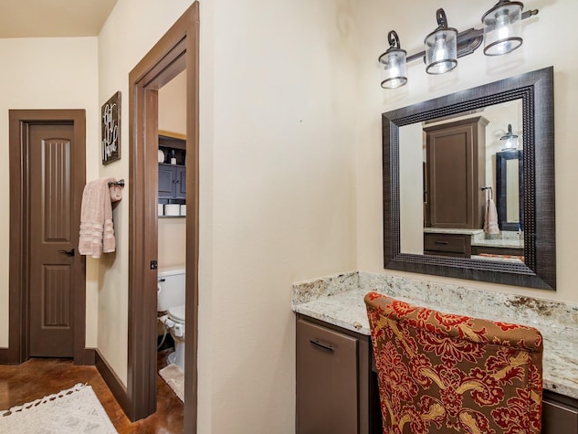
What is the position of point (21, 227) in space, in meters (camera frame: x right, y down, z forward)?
(-2.25, 0.08, 2.59)

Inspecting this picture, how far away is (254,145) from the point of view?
1.31 m

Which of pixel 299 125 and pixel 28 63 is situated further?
pixel 28 63

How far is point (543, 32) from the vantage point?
1.19m

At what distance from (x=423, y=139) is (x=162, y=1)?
58.4 inches

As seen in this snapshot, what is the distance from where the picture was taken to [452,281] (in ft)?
4.74

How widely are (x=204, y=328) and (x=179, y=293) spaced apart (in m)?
1.64

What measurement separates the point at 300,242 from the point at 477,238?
0.79 m

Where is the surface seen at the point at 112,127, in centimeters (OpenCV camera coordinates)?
(-123, -62, 214)

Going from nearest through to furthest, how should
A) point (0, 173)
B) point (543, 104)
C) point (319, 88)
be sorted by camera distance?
point (543, 104) < point (319, 88) < point (0, 173)

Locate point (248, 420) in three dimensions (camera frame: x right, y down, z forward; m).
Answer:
(-0.17, 0.86, 1.30)

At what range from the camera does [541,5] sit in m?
1.19

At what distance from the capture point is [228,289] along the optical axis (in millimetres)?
1227

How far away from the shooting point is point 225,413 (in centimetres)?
122

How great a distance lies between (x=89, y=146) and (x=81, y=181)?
301 mm

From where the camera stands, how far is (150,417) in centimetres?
187

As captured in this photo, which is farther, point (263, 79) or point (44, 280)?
point (44, 280)

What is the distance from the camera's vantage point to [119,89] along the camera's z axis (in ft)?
6.87

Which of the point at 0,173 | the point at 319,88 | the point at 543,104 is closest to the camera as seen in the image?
the point at 543,104

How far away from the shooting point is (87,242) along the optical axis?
202 cm

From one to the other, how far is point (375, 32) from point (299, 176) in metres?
0.98

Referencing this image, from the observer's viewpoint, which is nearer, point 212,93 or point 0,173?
point 212,93

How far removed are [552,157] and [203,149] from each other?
134 cm
